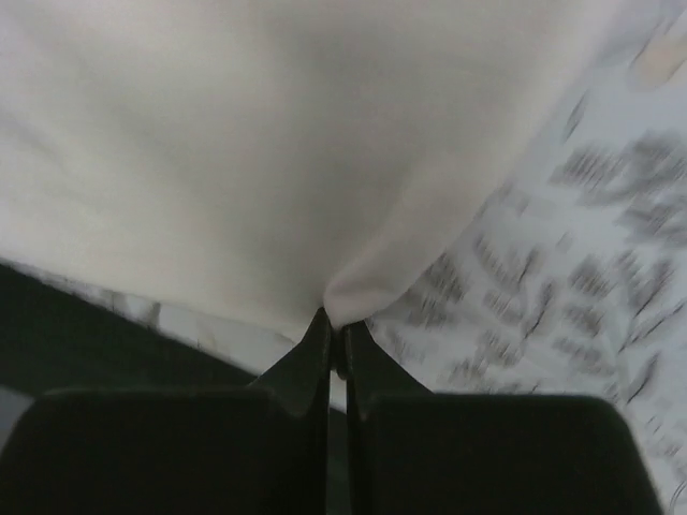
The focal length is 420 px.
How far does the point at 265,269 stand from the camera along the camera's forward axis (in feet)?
0.489

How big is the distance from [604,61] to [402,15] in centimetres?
4.6

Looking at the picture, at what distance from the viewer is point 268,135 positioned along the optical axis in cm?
12.1

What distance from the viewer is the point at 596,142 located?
0.337 ft

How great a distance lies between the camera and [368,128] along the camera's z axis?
0.115 meters

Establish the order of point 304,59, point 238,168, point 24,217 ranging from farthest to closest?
1. point 24,217
2. point 238,168
3. point 304,59

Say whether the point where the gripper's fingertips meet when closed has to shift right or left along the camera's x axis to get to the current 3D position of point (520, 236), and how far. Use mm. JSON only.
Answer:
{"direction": "right", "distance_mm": 53}

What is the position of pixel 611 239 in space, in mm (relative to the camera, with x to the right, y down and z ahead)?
(75, -6, 118)

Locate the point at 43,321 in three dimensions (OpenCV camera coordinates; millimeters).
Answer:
(-145, 29, 202)

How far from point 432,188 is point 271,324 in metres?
0.081

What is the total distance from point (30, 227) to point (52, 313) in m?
0.058

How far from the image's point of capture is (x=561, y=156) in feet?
0.349

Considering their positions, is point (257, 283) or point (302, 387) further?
point (257, 283)

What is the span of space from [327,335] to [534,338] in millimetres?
78

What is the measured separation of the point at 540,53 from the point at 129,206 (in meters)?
0.131

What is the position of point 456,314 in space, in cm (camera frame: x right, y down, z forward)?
(3.9, 1.8, 14.7)

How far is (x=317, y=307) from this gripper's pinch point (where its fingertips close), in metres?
0.011

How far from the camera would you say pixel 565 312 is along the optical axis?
0.137m

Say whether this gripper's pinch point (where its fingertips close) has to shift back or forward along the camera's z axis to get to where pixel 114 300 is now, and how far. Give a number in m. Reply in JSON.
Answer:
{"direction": "forward", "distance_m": 0.031}

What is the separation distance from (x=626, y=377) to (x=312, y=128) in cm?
13.8

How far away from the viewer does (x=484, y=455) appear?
3.1 cm

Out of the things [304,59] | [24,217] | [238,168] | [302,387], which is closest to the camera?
[302,387]

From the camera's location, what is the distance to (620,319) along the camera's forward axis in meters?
0.134

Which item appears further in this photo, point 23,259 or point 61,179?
point 23,259

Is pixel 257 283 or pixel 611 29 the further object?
pixel 257 283

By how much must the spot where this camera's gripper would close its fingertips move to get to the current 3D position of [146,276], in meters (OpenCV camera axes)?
(-0.073, -0.014, 0.010)

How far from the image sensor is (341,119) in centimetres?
11.4
